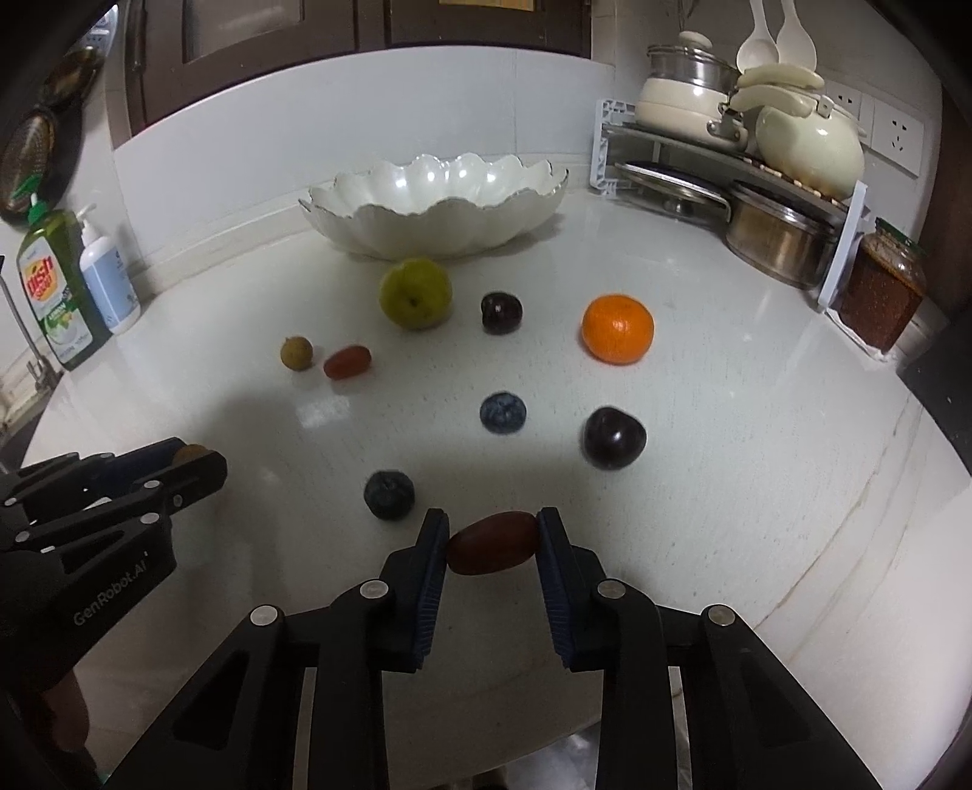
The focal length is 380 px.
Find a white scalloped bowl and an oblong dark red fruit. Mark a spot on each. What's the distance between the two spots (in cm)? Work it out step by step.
White scalloped bowl: pixel (389, 226), depth ≈ 26.0 cm
Oblong dark red fruit: pixel (501, 541), depth ≈ 11.0 cm
Gap across the image ≈ 20.5 cm
Depth gap = 26.0 − 11.0 = 15.0 cm
Total distance = √(gap across the image² + depth gap²) = √(20.5² + 15.0²) = 25.4 cm
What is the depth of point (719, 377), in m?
0.215
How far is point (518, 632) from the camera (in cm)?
12.1
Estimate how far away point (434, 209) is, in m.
0.246
